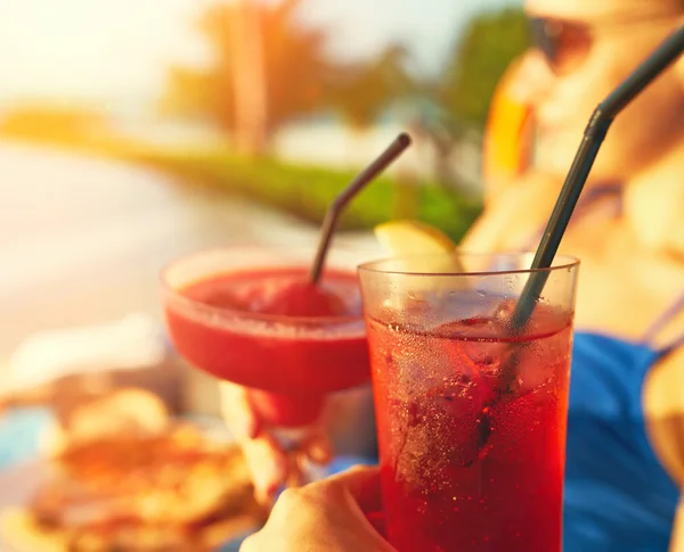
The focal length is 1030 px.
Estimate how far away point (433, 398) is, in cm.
39.4
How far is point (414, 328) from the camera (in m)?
0.396
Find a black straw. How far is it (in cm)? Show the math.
Location: (587, 165)
Endpoints: (512, 324), (681, 26)
Span in the image = √((681 - 512)² + (324 - 26)²) = 343 px
Physical span ≈ 12.9 cm
Distance = focal length × physical span / span in the image = 1030 × 12.9 / 343 = 38.7 cm
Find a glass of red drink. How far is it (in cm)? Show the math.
Location: (271, 327)
Endpoints: (167, 268), (365, 381)
Span in the image = √((365 - 167)² + (381 - 268)²) = 228 px
Physical span ≈ 11.6 cm
Distance = focal length × physical span / span in the image = 1030 × 11.6 / 228 = 52.4 cm
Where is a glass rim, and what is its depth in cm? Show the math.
Location: (483, 273)
Endpoints: (358, 266), (579, 262)
Span in the image = √((579 - 358)² + (266 - 262)²) = 221 px
Physical span ≈ 8.8 cm
Distance = focal length × physical span / span in the image = 1030 × 8.8 / 221 = 41.0 cm
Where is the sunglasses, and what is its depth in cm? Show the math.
Location: (572, 39)
Endpoints: (535, 47), (672, 16)
Span in the image = √((672 - 535)² + (47 - 16)²) = 140 px
Physical span ≈ 9.6 cm
Distance = focal length × physical span / span in the image = 1030 × 9.6 / 140 = 70.6 cm
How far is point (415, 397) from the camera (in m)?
0.398
